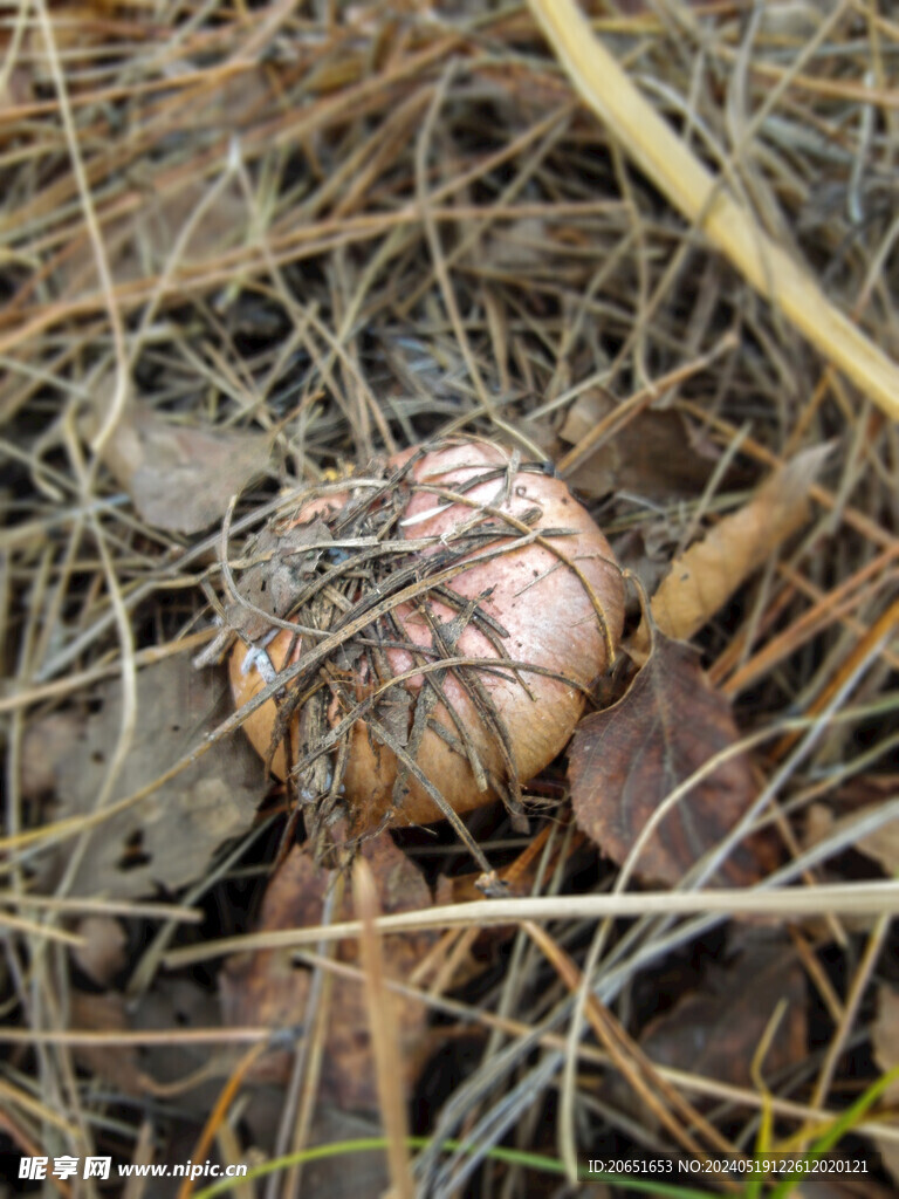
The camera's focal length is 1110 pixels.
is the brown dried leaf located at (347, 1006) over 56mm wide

no

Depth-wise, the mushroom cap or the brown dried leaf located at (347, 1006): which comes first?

the mushroom cap

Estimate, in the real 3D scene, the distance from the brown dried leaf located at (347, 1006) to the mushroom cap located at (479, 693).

~88mm

